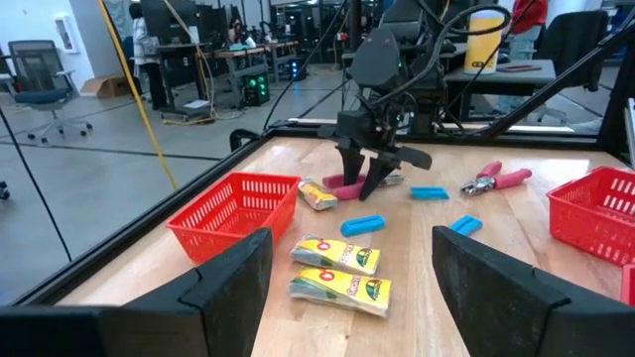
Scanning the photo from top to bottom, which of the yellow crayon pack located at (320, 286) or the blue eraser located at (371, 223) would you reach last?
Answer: the yellow crayon pack
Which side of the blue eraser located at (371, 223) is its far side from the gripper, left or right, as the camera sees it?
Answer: right
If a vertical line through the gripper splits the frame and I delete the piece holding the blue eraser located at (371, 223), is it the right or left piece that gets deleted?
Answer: right
